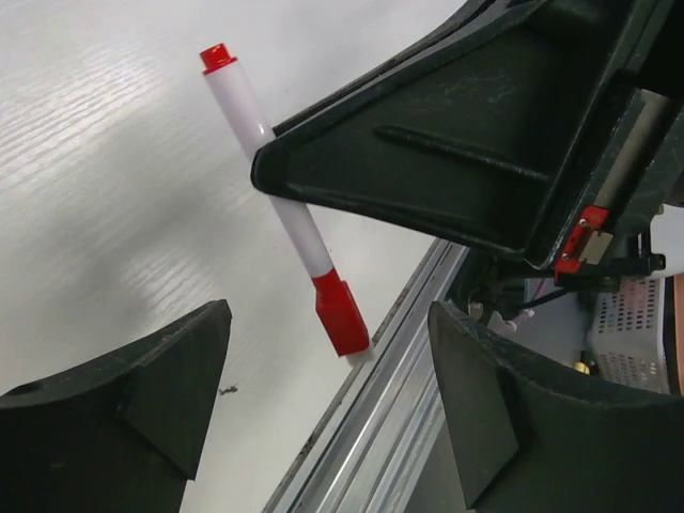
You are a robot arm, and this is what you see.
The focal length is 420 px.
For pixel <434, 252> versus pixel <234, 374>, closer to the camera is pixel <234, 374>.
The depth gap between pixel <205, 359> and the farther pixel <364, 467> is 18.8cm.
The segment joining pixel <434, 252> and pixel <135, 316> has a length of 26.6cm.
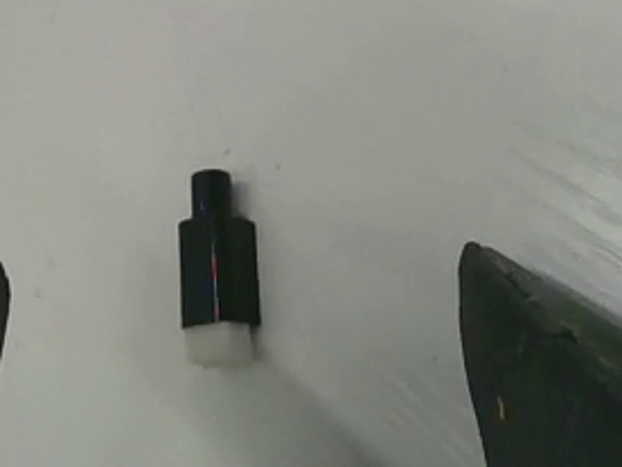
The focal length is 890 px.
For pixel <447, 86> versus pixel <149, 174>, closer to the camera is pixel <447, 86>.
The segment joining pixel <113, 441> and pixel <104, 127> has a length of 7.7cm.
